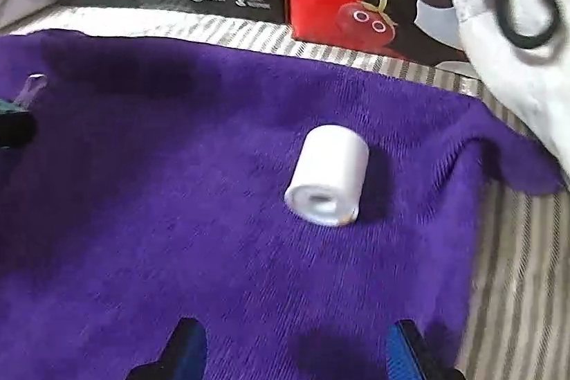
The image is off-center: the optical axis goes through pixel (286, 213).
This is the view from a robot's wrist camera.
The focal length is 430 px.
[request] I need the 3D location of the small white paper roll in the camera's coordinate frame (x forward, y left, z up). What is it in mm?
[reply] (162, -12, 16)
